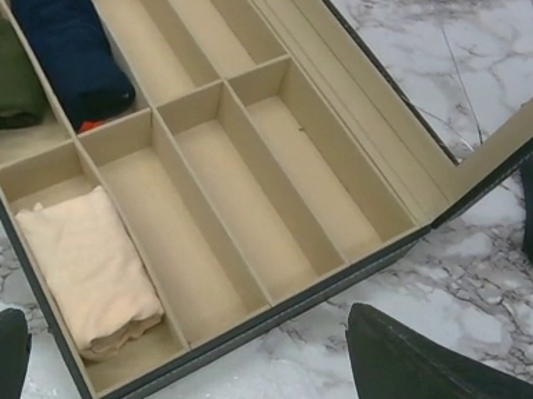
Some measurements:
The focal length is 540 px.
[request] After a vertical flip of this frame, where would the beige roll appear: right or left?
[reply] left
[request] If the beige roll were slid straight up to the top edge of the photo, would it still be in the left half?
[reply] yes
